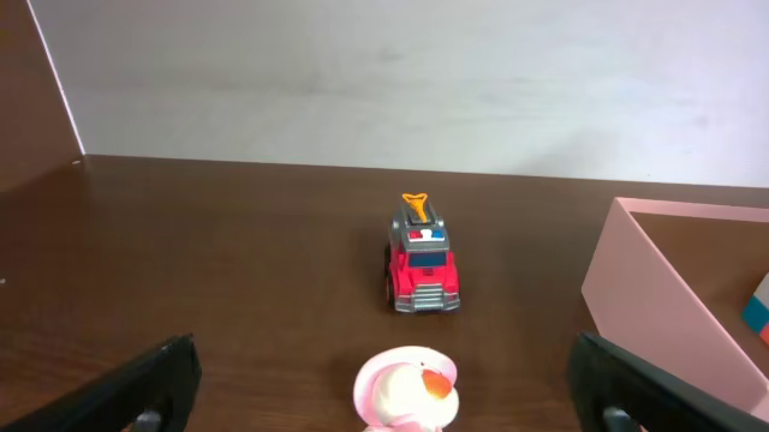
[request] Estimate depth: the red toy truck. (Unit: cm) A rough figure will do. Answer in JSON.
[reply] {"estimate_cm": 33}
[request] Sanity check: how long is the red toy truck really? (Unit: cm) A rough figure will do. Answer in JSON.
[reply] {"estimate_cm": 11}
